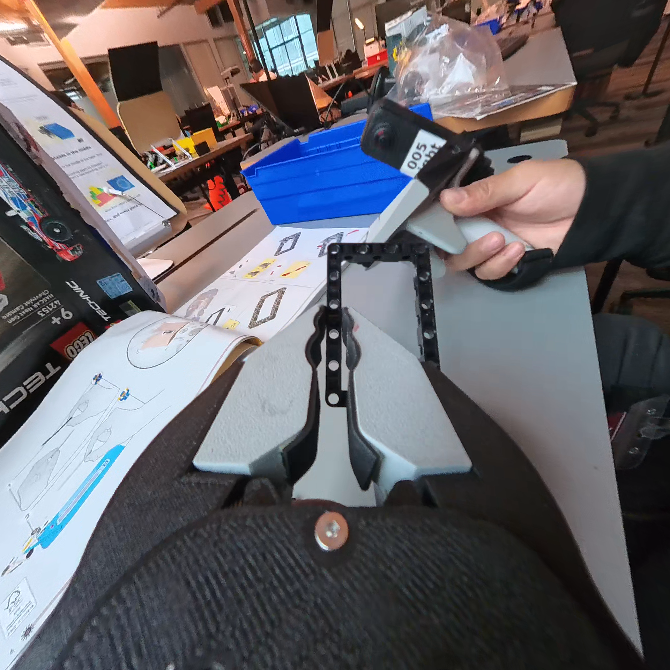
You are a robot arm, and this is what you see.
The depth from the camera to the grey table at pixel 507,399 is 7.2 inches.
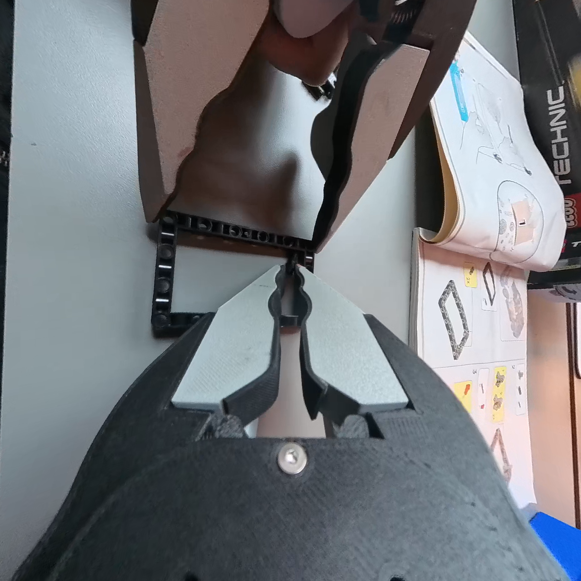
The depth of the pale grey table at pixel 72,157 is 4.3 inches.
